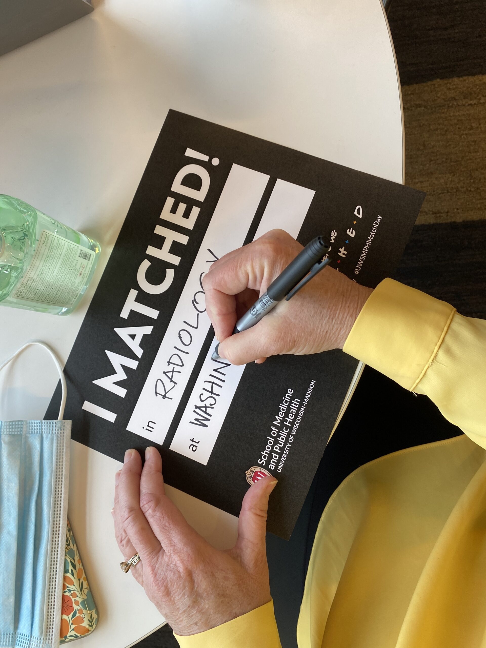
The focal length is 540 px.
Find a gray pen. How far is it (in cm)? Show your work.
Position in the image: (285, 284)
Edge pixels: (211, 357), (326, 244)
Apparent size = √((326 - 211)² + (357 - 244)²) = 161 px
True size ≈ 10.7 cm
Distance = focal length · true size / apparent size = 540 · 10.7 / 161 = 35.9 cm
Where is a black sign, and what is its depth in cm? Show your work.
Position in the image: (176, 334)
Edge pixels: (169, 483), (276, 146)
Apparent size = √((276 - 169)² + (483 - 146)²) = 354 px
True size ≈ 29.9 cm
Distance = focal length · true size / apparent size = 540 · 29.9 / 354 = 45.6 cm
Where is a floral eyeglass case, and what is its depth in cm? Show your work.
Position in the image: (75, 597)
Edge pixels: (67, 522), (79, 638)
Apparent size = √((79 - 67)² + (638 - 522)²) = 117 px
True size ≈ 9.6 cm
Distance = focal length · true size / apparent size = 540 · 9.6 / 117 = 44.3 cm
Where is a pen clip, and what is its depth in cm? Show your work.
Position in the image: (308, 277)
Edge pixels: (285, 299), (328, 257)
Apparent size = √((328 - 285)² + (299 - 257)²) = 60 px
True size ≈ 3.8 cm
Distance = focal length · true size / apparent size = 540 · 3.8 / 60 = 34.2 cm
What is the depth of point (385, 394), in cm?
57.6
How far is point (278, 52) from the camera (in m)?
0.457
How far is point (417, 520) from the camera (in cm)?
49.0
